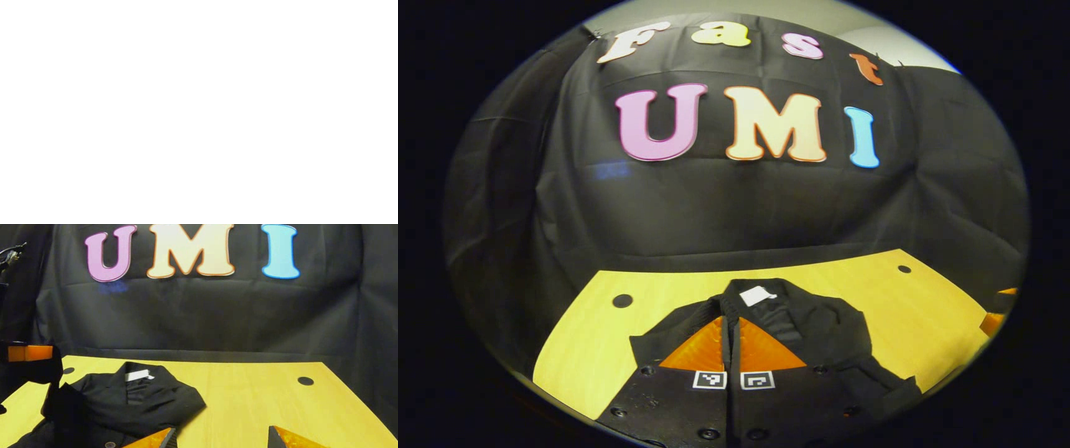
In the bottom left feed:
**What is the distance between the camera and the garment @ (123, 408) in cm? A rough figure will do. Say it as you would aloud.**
forty centimetres

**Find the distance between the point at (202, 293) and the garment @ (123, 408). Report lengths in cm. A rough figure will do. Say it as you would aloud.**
fifty-nine centimetres

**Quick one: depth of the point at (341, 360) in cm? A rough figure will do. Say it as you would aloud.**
eighty-two centimetres

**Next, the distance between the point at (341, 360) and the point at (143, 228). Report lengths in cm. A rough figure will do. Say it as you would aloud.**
one hundred twenty-three centimetres

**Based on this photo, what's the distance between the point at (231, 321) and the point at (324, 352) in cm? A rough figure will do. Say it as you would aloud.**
fifty-one centimetres

